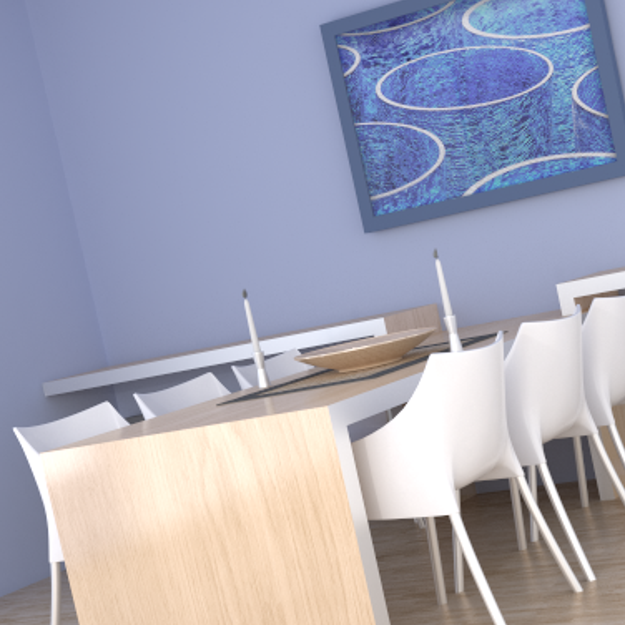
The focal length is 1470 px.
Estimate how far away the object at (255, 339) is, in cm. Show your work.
Edge pixels: (246, 289), (264, 388)
True size ≈ 34.6 cm
Apparent size = √((264 − 246)² + (388 − 289)²) = 101 px
Distance = focal length × true size / apparent size = 1470 × 34.6 / 101 = 503.6 cm
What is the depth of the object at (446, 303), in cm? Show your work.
Edge pixels: (435, 253), (457, 352)
True size ≈ 32.8 cm
Apparent size = √((457 − 435)² + (352 − 253)²) = 101 px
Distance = focal length × true size / apparent size = 1470 × 32.8 / 101 = 477.4 cm
